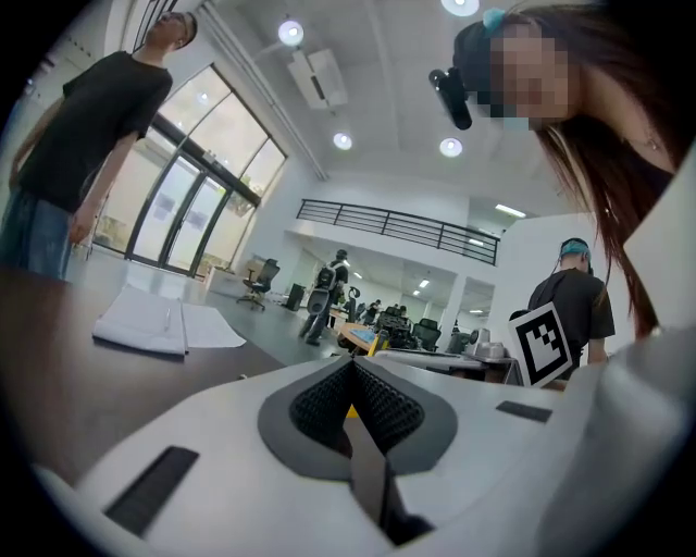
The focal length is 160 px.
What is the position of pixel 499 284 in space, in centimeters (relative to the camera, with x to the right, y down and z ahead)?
(308.4, 17.0, 268.2)

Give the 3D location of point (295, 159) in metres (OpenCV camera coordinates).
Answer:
(-1.632, -3.506, 4.168)

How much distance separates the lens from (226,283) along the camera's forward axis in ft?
10.119

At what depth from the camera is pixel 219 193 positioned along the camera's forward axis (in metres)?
2.842

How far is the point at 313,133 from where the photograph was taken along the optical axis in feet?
12.989

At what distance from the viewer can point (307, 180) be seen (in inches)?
190.32

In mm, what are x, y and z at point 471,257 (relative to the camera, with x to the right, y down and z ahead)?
(2881, -451, 3358)

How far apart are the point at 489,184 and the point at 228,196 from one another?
674.8 centimetres

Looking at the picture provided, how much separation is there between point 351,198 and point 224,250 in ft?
12.161

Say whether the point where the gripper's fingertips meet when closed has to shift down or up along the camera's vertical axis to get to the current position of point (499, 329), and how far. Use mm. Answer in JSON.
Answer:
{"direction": "down", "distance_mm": 933}

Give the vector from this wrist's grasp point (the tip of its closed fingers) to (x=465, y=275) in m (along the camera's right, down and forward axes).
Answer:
(2.473, -0.064, 2.970)

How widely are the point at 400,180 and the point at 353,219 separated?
1.805 meters

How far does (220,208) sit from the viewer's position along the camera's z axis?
2993mm

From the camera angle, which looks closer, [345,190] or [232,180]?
[232,180]

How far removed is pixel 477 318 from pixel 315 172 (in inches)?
355.48

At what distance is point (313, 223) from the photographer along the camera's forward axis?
14.906 ft

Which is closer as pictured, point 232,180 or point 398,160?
point 232,180

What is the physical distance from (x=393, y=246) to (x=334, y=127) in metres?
3.937

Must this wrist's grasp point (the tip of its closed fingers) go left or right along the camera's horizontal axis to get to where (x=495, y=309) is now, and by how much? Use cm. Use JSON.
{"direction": "right", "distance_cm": 290.3}

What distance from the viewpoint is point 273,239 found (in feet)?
14.620

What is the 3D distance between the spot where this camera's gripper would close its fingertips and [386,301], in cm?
743.0

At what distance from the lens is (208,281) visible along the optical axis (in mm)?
2807

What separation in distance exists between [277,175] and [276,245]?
2.013 m

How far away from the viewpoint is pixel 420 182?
4.016 meters

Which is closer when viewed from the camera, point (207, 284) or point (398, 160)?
point (207, 284)
